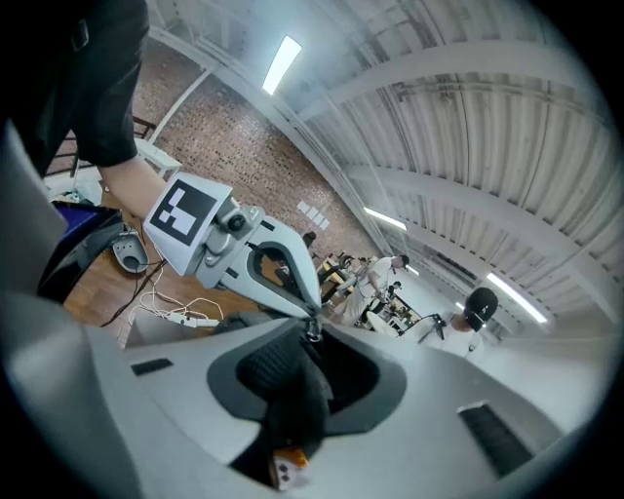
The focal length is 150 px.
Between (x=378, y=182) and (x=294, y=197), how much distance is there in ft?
6.409

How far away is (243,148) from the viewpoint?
95.99 inches

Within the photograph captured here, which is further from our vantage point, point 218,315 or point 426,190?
point 426,190

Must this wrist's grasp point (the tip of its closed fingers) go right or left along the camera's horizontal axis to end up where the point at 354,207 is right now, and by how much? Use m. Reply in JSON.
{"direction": "right", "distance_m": 1.278}

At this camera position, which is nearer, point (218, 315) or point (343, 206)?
point (218, 315)

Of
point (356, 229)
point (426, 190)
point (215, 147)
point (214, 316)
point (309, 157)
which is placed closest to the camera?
point (214, 316)

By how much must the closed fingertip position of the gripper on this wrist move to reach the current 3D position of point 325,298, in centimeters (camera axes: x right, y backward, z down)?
(34.1, -313.8, 110.2)

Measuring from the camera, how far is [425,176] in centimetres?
173.0

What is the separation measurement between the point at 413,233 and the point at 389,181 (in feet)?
5.635

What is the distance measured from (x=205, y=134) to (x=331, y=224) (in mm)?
3775

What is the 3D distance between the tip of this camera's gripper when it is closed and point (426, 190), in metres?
2.453

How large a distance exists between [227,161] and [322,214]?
2.670 meters

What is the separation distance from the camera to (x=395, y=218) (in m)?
2.696

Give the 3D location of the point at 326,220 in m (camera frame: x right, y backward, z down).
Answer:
(0.457, -4.235, -0.807)

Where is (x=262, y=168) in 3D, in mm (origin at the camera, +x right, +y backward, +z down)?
(-1012, -2809, -1702)

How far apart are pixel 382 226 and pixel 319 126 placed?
3294mm

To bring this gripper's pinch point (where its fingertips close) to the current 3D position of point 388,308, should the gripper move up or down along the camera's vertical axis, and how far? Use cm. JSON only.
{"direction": "down", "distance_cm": 221.4}

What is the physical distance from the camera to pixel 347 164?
3.206 metres

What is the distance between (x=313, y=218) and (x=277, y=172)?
5.119ft

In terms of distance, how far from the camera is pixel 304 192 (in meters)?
3.507

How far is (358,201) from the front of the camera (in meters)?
3.604

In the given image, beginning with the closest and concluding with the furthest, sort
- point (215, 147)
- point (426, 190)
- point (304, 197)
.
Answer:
point (426, 190) → point (215, 147) → point (304, 197)

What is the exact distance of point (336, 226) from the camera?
448.4 cm

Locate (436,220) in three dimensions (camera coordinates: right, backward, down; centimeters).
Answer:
(255.5, -242.4, -56.0)

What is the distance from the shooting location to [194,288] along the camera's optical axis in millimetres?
1280

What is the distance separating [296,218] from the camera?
12.415 ft

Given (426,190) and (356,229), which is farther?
(356,229)
